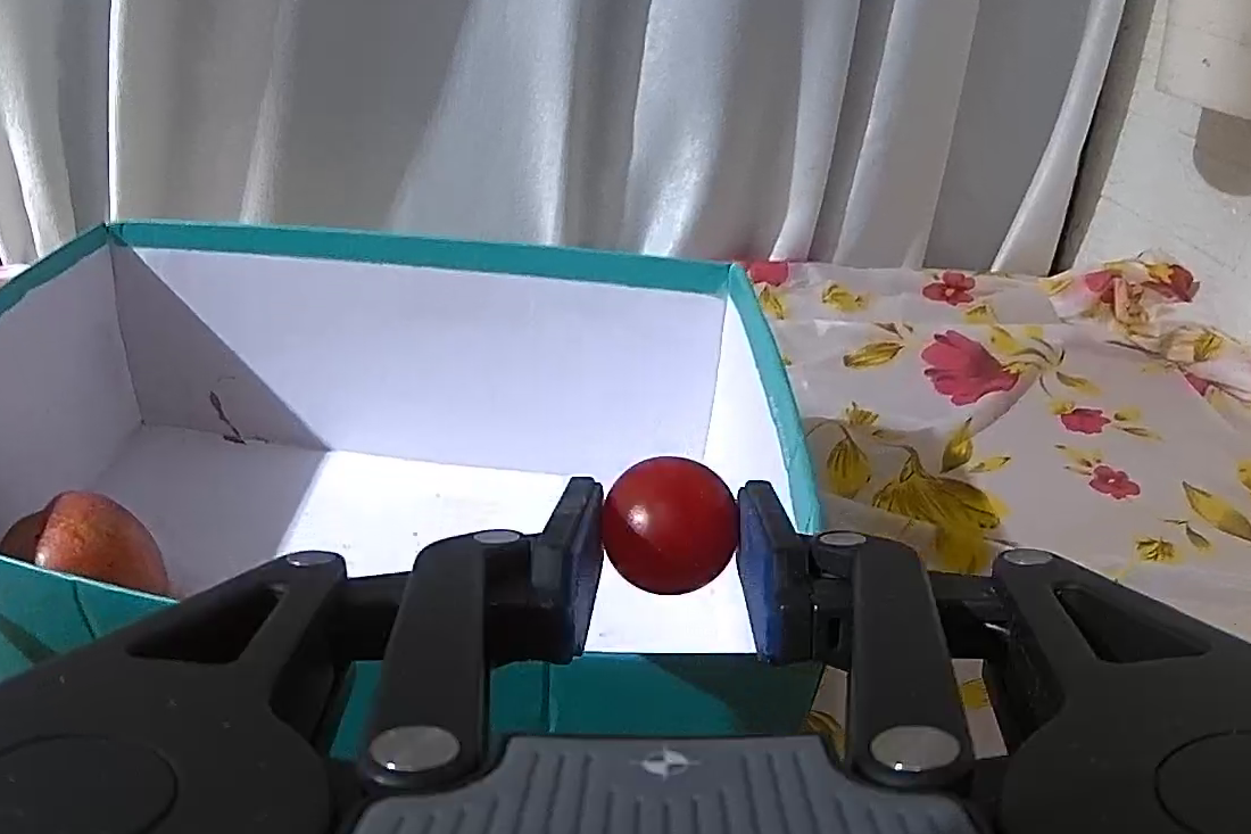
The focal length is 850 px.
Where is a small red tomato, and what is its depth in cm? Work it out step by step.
Position in the image: (669, 525)
Edges: (670, 456), (670, 595)
Apparent size = 595 - 456 = 139 px
Physical size ≈ 2.2 cm
Depth = focal length · physical size / apparent size = 850 · 2.2 / 139 = 13.5 cm
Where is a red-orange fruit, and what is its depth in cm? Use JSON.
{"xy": [87, 539], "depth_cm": 22.0}
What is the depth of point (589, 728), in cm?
15.8
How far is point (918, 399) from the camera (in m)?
0.470
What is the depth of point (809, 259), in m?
0.632
